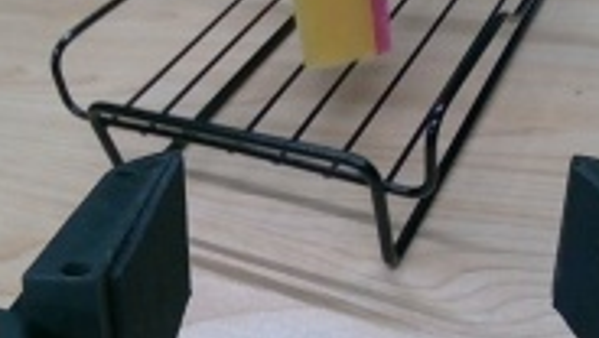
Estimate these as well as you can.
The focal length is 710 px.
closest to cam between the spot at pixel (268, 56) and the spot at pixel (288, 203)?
The spot at pixel (288, 203)
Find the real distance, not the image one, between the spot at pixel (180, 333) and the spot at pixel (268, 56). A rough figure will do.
Approximately 151 millimetres
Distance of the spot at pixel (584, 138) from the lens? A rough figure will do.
Approximately 243 millimetres
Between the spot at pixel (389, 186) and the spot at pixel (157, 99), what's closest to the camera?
The spot at pixel (389, 186)
